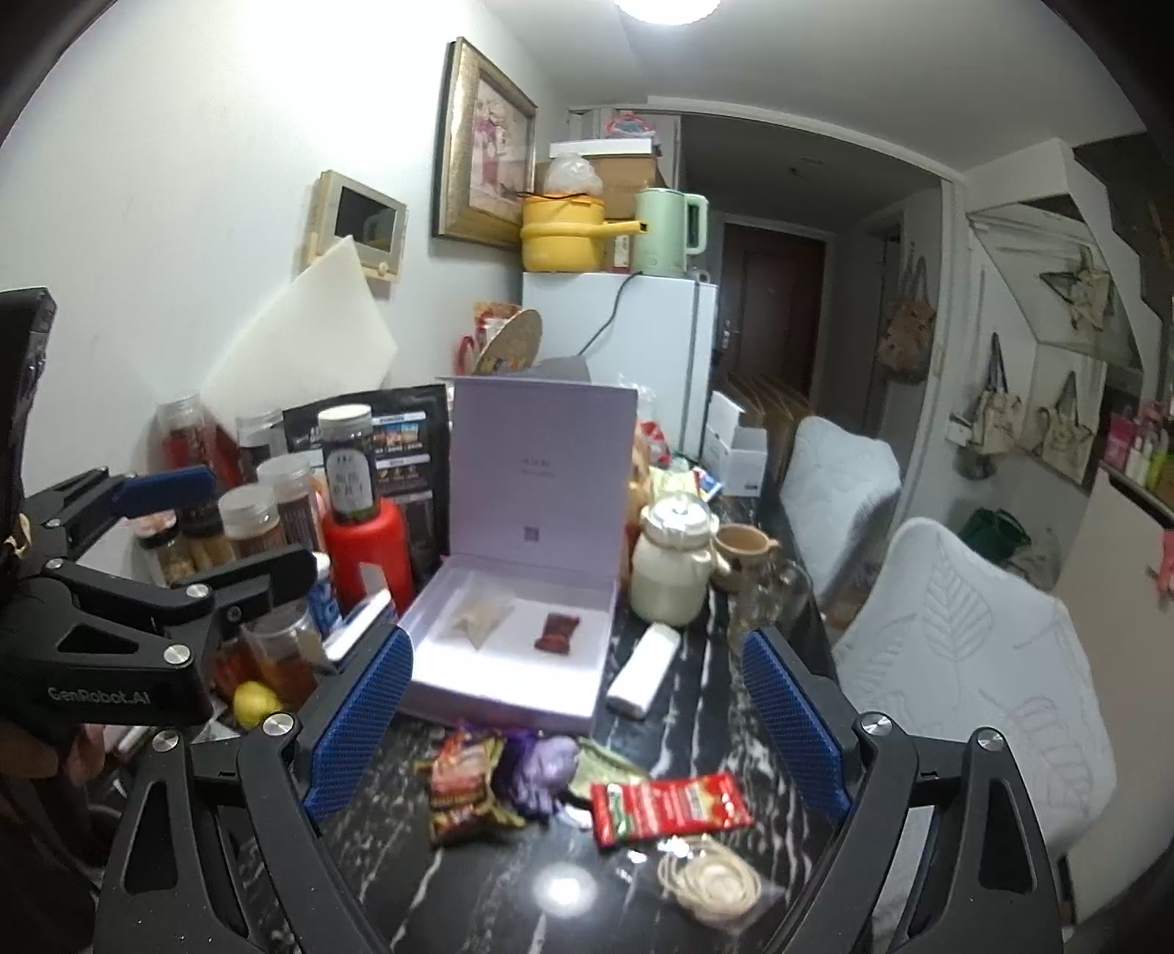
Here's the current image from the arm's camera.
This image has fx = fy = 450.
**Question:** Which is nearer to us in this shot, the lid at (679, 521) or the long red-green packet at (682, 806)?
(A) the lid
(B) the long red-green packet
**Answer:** B

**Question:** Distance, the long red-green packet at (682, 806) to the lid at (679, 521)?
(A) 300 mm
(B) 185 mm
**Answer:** A

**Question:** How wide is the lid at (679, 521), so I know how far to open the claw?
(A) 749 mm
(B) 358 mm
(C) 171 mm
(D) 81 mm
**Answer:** D

